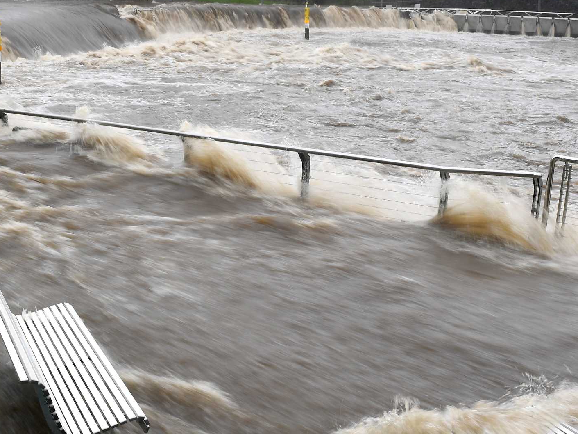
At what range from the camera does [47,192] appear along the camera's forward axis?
381 inches

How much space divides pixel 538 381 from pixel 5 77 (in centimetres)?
2099

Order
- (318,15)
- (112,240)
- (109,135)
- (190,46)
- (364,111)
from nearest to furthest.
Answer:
(112,240) < (109,135) < (364,111) < (190,46) < (318,15)

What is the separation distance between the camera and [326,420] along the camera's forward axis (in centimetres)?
488

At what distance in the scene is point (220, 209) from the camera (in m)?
9.53

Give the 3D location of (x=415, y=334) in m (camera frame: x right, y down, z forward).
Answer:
(0.96, 0.89, 6.20)

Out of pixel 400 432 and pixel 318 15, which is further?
pixel 318 15

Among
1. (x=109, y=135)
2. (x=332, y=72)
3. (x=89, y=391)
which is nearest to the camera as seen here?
(x=89, y=391)

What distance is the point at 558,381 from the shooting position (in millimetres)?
5493

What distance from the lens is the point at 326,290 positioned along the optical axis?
7.11 meters

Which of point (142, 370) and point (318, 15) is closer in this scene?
point (142, 370)

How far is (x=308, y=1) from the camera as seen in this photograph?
7824 centimetres

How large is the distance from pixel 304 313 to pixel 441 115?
14.1 metres

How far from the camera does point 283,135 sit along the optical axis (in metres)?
16.7

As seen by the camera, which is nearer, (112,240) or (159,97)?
(112,240)

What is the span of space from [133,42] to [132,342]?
104 ft

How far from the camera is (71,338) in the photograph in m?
5.06

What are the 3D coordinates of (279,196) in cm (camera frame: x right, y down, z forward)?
(-12, -25, 1010)

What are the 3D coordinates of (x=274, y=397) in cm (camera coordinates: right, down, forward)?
(-10, 114, 513)

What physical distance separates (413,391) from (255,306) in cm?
179

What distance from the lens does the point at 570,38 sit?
49.7 meters

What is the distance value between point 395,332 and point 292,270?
1.61 m

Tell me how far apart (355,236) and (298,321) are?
2509 millimetres
